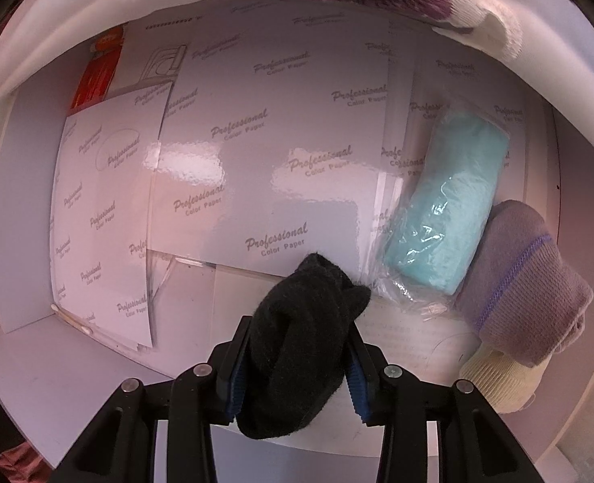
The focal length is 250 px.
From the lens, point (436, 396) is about 59 millimetres away.
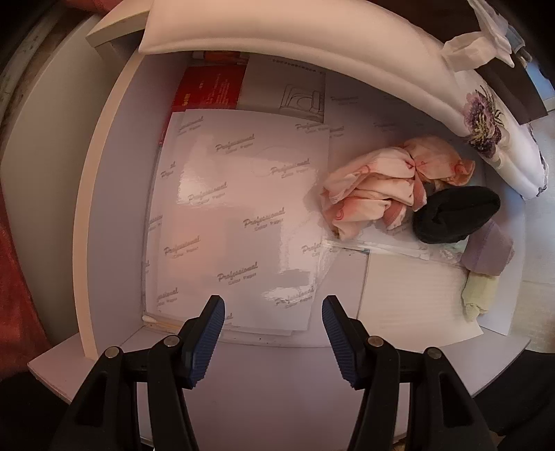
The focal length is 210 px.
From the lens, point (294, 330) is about 229 millimetres away.
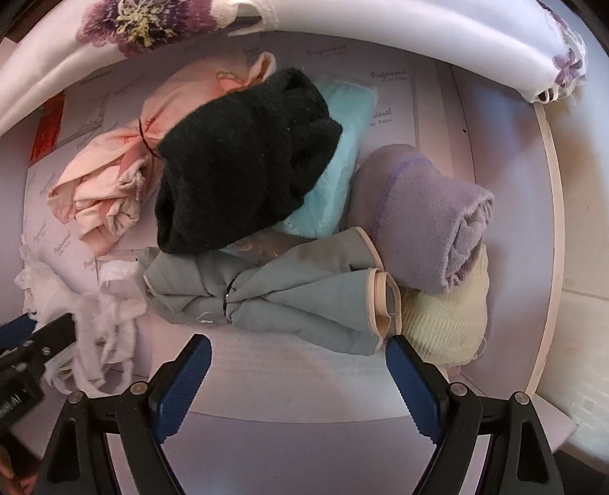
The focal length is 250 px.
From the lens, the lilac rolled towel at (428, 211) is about 120 millimetres away.
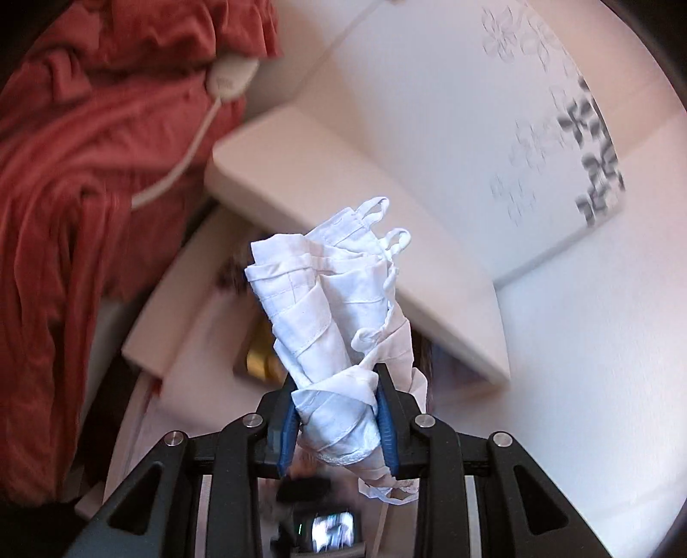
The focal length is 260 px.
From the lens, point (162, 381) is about 254 millimetres away.
